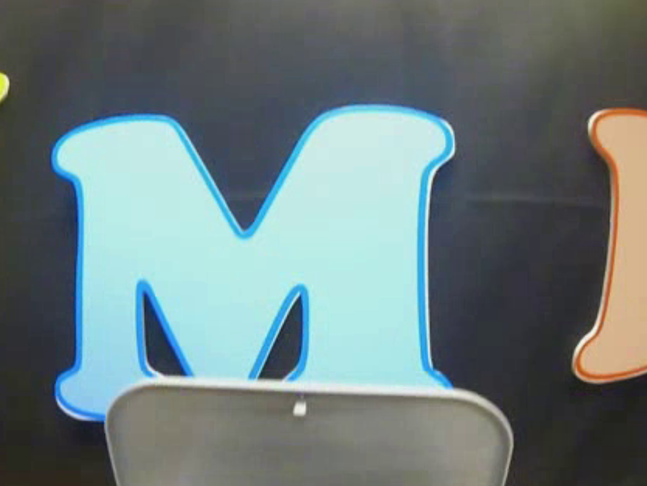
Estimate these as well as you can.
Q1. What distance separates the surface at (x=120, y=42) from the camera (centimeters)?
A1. Roughly 42.4 centimeters

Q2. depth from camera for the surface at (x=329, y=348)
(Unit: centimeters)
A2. Roughly 38.8 centimeters

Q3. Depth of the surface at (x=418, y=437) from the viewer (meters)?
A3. Roughly 0.190 meters

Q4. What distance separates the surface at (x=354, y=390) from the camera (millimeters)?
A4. Roughly 192 millimeters

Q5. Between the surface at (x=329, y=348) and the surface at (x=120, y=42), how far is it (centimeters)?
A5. Roughly 38.2 centimeters

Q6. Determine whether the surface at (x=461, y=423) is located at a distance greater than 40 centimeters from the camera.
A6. Nope

